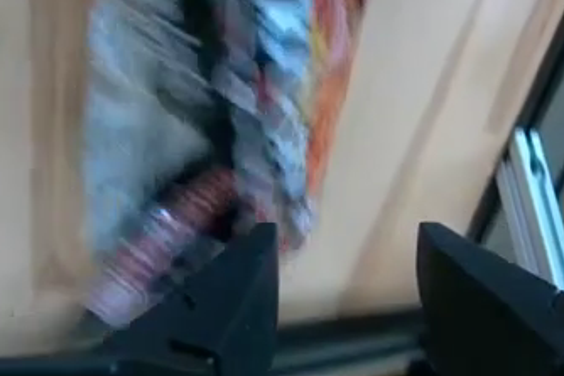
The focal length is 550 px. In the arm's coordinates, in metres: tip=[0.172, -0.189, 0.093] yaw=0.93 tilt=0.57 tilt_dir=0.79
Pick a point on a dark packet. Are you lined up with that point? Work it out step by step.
Dark packet: at (210, 98)
Where the gripper would land: (181, 118)
Error right in the picture ~ 0.009 m
Error up in the picture ~ 0.007 m
Picture right, in the arm's axes = (cos(yaw), sin(yaw)) = (cos(0.93), sin(0.93)) = (0.598, 0.802)
Picture up, in the arm's axes = (-sin(yaw), cos(yaw)) = (-0.802, 0.598)
Move = error right * picture right + error up * picture up = 0.009 * (0.598, 0.802) + 0.007 * (-0.802, 0.598) = (0.000, 0.011) m
Target = tip + move = (0.172, -0.189) + (0.000, 0.011) = (0.172, -0.178) m
Distance to move = sqrt(0.000**2 + 0.011**2) = 0.011 m
Lined up (within 0.02 m)? 0.011 < 0.02, so yes
